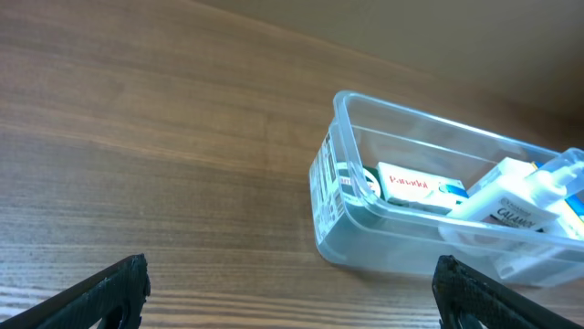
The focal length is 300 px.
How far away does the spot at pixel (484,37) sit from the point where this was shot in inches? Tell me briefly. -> Estimated at 24.2 inches.
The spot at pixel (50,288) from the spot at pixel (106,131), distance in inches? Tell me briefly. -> About 5.7 inches, straight-line.
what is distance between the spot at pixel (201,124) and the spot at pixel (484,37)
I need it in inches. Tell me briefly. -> Best guess: 24.5 inches.
